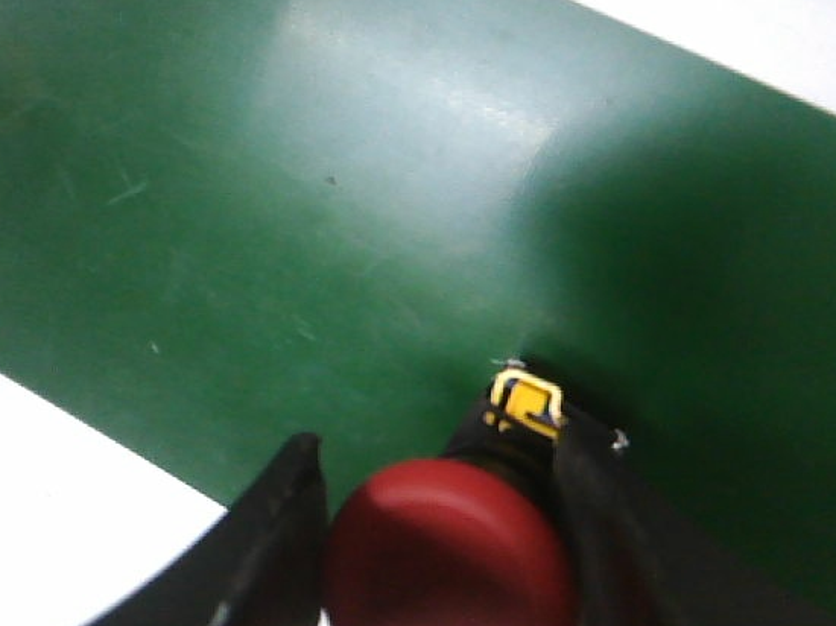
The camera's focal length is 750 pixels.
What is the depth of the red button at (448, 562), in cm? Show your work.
True size ≈ 3.1 cm
Edge pixels: (327, 562), (569, 562)
Size in the image = 569 − 327 = 242 px
Depth = focal length × true size / size in the image = 750 × 3.1 / 242 = 9.6 cm
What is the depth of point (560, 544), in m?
0.098
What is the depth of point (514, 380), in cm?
13.3
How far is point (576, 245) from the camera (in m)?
0.170
